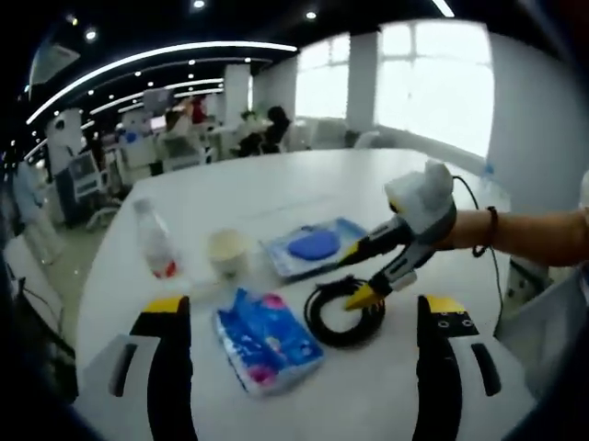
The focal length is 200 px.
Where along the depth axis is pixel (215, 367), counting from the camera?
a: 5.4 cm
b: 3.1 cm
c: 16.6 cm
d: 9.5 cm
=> c
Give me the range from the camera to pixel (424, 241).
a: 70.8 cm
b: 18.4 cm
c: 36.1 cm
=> b
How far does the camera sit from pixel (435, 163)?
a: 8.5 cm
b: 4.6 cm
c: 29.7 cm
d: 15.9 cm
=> d
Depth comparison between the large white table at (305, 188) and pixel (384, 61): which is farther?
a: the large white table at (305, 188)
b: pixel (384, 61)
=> b
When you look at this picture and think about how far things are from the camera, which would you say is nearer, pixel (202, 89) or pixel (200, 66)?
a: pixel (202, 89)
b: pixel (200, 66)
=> b
